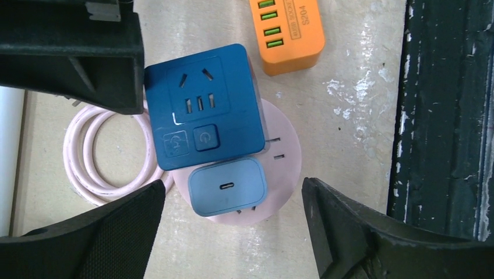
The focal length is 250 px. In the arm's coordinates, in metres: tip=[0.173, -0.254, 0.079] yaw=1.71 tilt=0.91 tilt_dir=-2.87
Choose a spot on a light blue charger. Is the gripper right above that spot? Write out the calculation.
Light blue charger: at (227, 187)
Going straight down, the gripper lands at: (237, 182)
Error right in the picture ≈ -0.002 m
Error up in the picture ≈ -0.001 m
Picture right, in the arm's axes = (cos(yaw), sin(yaw)) = (cos(1.71), sin(1.71)) = (-0.139, 0.990)
Picture up, in the arm's axes = (-sin(yaw), cos(yaw)) = (-0.990, -0.139)
Move = error right × picture right + error up × picture up = -0.002 × (-0.139, 0.990) + (-0.001) × (-0.990, -0.139) = (0.001, -0.002) m
Target = tip + move = (0.173, -0.254) + (0.001, -0.002) = (0.174, -0.256) m
Length of the move = √(0.001² + (-0.002)²) = 0.002 m
Lined up (within 0.02 m)? 0.002 < 0.02, so yes
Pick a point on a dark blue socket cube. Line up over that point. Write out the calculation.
Dark blue socket cube: at (201, 107)
Going straight down, the gripper lands at: (237, 182)
Error right in the picture ≈ -0.015 m
Error up in the picture ≈ 0.040 m
Picture right, in the arm's axes = (cos(yaw), sin(yaw)) = (cos(1.71), sin(1.71)) = (-0.139, 0.990)
Picture up, in the arm's axes = (-sin(yaw), cos(yaw)) = (-0.990, -0.139)
Move = error right × picture right + error up × picture up = -0.015 × (-0.139, 0.990) + 0.040 × (-0.990, -0.139) = (-0.038, -0.020) m
Target = tip + move = (0.173, -0.254) + (-0.038, -0.020) = (0.135, -0.274) m
Length of the move = √((-0.038)² + (-0.020)²) = 0.043 m
Lined up before moving (within 0.02 m)? 0.043 ≥ 0.02, so no
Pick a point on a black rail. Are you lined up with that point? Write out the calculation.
Black rail: at (443, 116)
Going straight down, the gripper lands at: (237, 182)
Error right in the picture ≈ 0.150 m
Error up in the picture ≈ 0.048 m
Picture right, in the arm's axes = (cos(yaw), sin(yaw)) = (cos(1.71), sin(1.71)) = (-0.139, 0.990)
Picture up, in the arm's axes = (-sin(yaw), cos(yaw)) = (-0.990, -0.139)
Move = error right × picture right + error up × picture up = 0.150 × (-0.139, 0.990) + 0.048 × (-0.990, -0.139) = (-0.068, 0.142) m
Target = tip + move = (0.173, -0.254) + (-0.068, 0.142) = (0.105, -0.112) m
Length of the move = √((-0.068)² + 0.142²) = 0.157 m
Lined up (within 0.02 m)? 0.157 ≥ 0.02, so no
